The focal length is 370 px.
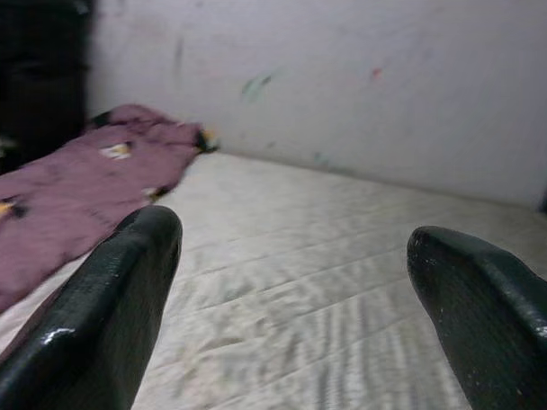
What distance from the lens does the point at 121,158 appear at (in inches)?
45.33

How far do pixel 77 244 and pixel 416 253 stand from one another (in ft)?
2.643

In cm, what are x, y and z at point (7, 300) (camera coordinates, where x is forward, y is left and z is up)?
(59.4, 43.5, -15.7)

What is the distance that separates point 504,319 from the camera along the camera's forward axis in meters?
0.063

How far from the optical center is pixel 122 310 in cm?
6.4

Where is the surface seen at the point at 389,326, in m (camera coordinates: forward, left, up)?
(0.673, -0.214, -0.226)

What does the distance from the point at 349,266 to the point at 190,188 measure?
1.782 feet

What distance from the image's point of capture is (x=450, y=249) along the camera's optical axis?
0.266 ft

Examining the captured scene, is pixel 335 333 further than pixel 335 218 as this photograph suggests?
No

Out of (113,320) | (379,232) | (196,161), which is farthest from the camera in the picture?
(196,161)

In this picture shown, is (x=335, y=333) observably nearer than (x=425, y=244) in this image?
No

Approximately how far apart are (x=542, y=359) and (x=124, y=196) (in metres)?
0.999

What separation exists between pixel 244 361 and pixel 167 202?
1.854 feet

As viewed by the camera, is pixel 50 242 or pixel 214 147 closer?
pixel 50 242

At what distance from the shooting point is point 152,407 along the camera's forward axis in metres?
0.476

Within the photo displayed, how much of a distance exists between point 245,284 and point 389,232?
0.481m

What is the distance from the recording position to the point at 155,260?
0.080 meters

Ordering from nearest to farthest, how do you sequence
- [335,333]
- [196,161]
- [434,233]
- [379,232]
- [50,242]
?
[434,233] < [335,333] < [50,242] < [379,232] < [196,161]

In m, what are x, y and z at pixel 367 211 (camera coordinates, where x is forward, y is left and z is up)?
(1.123, -0.289, -0.021)

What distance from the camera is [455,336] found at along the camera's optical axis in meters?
0.079

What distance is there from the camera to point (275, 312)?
2.192 ft

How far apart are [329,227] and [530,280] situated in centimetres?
94.3

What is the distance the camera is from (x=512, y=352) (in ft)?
0.201
